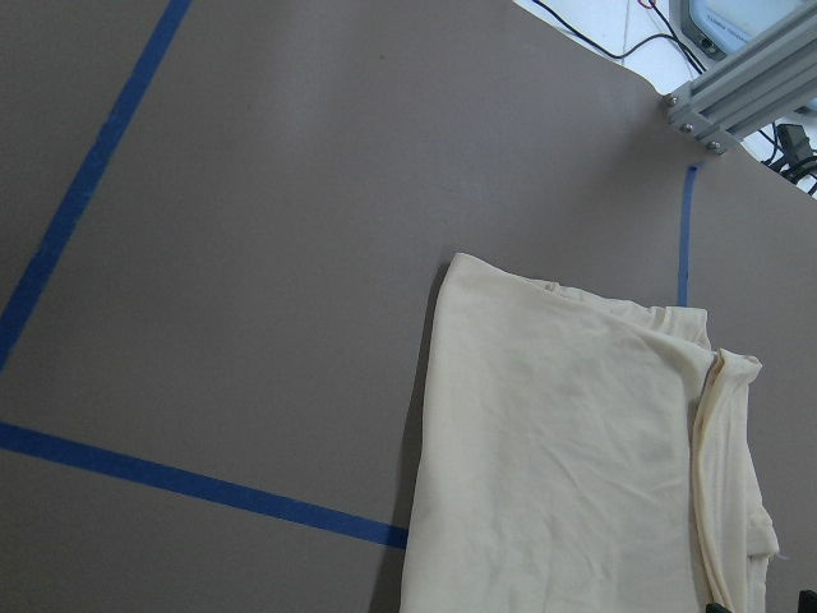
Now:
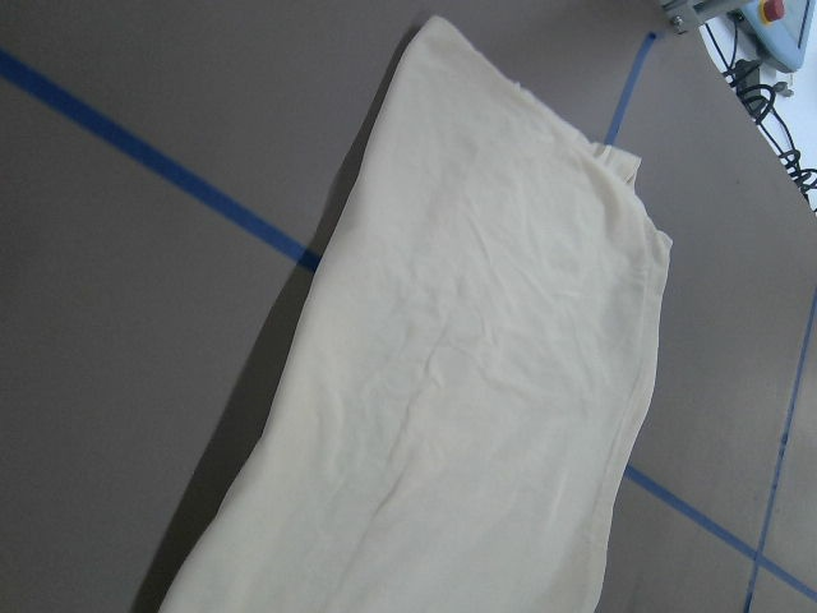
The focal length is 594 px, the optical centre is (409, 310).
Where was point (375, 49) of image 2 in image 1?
[409, 312]
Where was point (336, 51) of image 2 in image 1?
[372, 331]
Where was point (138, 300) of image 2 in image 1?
out of view
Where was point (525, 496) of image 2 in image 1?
out of view
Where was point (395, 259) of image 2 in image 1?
[478, 524]
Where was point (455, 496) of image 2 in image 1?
out of view
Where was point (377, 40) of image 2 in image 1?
[408, 302]
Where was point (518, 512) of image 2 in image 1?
out of view
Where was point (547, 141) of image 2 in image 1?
[601, 329]
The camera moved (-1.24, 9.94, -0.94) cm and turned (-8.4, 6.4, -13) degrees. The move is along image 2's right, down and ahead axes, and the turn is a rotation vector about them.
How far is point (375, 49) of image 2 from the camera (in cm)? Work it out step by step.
In image 1: (409, 312)
Lens distortion: small
Corrected for the turn = (409, 312) rotated by (8.4, -6.4, 13) degrees = (352, 217)
Disparity in y = 217 − 49 = 168 px
Pixels from centre = 217 − 310 = -93 px
Depth = (focal length × move down − pixels from centre × move ahead) ÷ disparity = (594 × 9.94 − (-93) × (-0.94)) ÷ 168 = (5904.36 − 87.42) ÷ 168 = 5816.94 ÷ 168 = 34.6 cm
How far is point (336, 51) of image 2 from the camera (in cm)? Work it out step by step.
In image 1: (372, 331)
Lens distortion: small
Corrected for the turn = (372, 331) rotated by (8.4, -6.4, 13) degrees = (311, 227)
Disparity in y = 227 − 51 = 176 px
Pixels from centre = 227 − 310 = -83 px
Depth = (focal length × move down − pixels from centre × move ahead) ÷ disparity = (594 × 9.94 − (-83) × (-0.94)) ÷ 176 = (5904.36 − 78.02) ÷ 176 = 5826.34 ÷ 176 = 33.1 cm
